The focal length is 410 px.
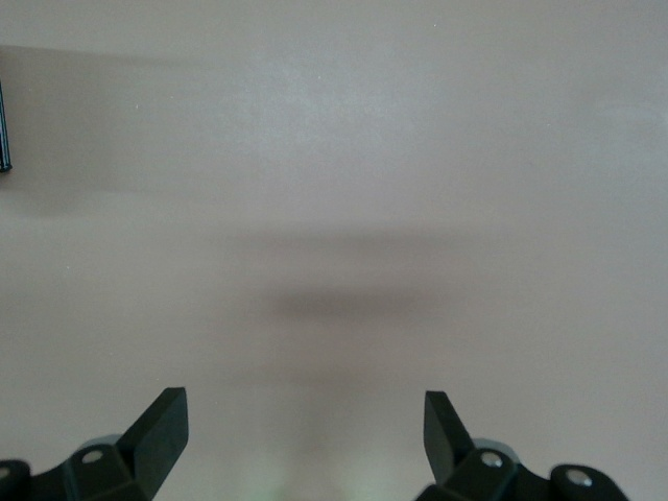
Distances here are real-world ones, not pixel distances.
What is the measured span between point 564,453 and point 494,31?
2.127ft

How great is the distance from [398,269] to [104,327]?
0.437m

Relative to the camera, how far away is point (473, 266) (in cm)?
58.2

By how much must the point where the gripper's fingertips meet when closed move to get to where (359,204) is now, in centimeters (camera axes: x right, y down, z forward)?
(4.2, -12.6, 39.6)

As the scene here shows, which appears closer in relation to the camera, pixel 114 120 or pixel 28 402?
pixel 114 120

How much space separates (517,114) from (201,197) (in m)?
0.442

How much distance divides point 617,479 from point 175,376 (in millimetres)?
733

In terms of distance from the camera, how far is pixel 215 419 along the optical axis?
623 millimetres

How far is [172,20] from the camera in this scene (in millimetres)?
505

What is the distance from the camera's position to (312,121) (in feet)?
1.757

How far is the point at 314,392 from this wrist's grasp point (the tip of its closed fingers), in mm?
481

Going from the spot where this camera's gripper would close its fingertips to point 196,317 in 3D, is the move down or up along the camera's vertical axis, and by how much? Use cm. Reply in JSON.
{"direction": "down", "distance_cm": 3.6}

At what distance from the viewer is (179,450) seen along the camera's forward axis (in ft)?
0.474

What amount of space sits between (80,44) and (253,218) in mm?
307

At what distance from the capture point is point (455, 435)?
4.56 inches

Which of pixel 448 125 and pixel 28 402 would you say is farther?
pixel 28 402

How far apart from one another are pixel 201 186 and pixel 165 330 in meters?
0.220

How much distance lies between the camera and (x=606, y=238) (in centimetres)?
57.8

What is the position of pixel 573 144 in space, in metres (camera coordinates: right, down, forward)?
(0.325, -0.147, 0.549)

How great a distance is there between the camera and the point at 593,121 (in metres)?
0.543

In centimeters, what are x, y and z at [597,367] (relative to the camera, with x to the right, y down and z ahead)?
(40.5, 18.0, 62.0)

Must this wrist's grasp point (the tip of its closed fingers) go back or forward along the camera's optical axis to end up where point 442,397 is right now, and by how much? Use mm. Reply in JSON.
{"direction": "back", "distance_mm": 28}

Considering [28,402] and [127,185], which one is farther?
[28,402]

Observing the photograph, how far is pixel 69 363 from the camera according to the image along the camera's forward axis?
0.599 m

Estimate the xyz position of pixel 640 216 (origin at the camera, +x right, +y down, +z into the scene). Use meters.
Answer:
(0.434, -0.051, 0.572)
